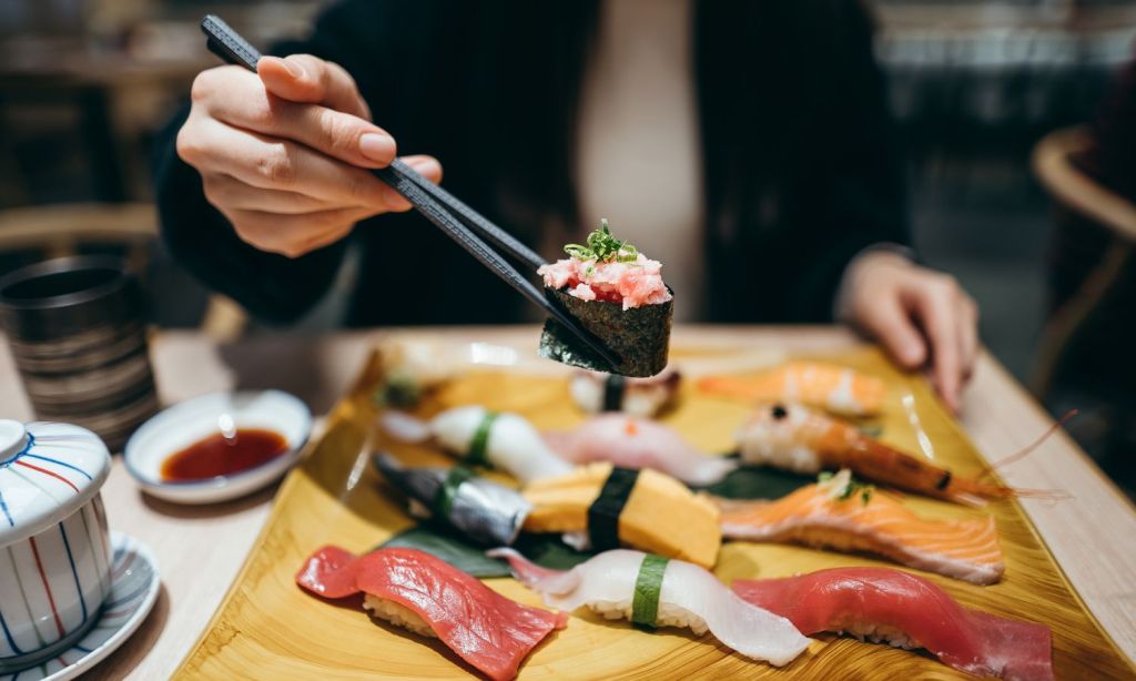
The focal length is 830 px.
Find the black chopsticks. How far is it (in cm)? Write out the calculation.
Pixel: (433, 202)
Edge pixels: (204, 18), (617, 358)
Size in the image = √((617 - 204)² + (358 - 18)²) = 535 px
Real size ≈ 18.9 cm
Distance = focal length × real size / size in the image = 830 × 18.9 / 535 = 29.3 cm
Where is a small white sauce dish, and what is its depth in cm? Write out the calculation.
Pixel: (206, 425)
Edge pixels: (128, 466), (310, 418)
Size in the image = √((310 - 128)² + (466 - 418)²) = 188 px
Real size ≈ 8.4 cm
Distance = focal length × real size / size in the image = 830 × 8.4 / 188 = 37.1 cm
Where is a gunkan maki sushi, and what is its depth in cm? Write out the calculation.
Pixel: (609, 305)
Edge pixels: (575, 244), (648, 375)
Size in the image = √((648 - 575)² + (375 - 244)²) = 150 px
Real size ≈ 5.0 cm
Distance = focal length × real size / size in the image = 830 × 5.0 / 150 = 27.7 cm
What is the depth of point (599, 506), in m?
0.33
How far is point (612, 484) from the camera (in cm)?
34.0
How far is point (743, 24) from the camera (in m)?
0.53
